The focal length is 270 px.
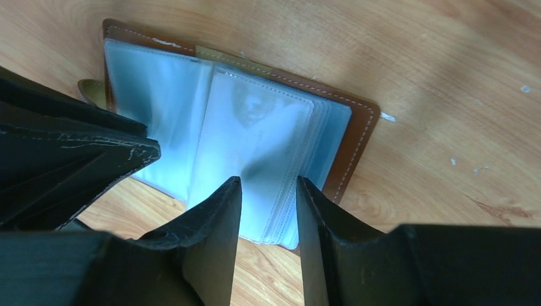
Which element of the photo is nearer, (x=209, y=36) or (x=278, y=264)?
(x=209, y=36)

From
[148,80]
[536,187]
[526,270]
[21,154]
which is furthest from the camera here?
[148,80]

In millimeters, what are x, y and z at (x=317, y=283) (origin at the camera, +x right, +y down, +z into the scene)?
(15, 38, 79)

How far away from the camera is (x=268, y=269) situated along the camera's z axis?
0.19 m

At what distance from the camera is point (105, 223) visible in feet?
0.75

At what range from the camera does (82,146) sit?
0.12m

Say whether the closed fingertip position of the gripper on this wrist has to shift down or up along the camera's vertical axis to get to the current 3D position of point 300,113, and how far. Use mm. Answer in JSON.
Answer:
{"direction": "up", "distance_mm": 37}

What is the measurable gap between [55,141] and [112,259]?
100 millimetres

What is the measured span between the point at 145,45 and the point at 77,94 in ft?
0.23

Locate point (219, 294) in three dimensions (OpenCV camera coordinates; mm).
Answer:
(-16, 46, 88)

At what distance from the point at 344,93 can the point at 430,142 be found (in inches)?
1.87

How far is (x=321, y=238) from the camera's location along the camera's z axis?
0.235 ft

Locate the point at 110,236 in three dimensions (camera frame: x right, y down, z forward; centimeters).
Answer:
(-2.1, 1.1, 3.5)

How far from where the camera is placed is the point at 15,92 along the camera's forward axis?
0.370 ft

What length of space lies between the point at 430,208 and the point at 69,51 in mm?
238

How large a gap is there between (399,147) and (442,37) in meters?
0.05

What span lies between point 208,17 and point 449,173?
14.6 centimetres

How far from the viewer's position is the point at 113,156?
13.9cm

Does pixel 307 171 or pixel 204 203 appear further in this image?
pixel 307 171

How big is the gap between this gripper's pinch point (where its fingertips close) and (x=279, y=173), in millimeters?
14

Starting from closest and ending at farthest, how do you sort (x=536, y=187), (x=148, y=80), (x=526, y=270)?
(x=526, y=270)
(x=536, y=187)
(x=148, y=80)

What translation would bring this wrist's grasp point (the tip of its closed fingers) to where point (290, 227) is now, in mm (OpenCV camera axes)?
(20, 27, 13)

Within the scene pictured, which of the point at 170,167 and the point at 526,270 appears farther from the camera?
the point at 170,167

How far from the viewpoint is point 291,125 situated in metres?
0.14

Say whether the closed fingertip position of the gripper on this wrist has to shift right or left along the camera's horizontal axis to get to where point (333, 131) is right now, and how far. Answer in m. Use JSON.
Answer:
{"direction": "right", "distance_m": 0.039}

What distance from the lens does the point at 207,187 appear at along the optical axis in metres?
0.17

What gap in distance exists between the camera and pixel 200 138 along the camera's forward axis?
0.16 metres
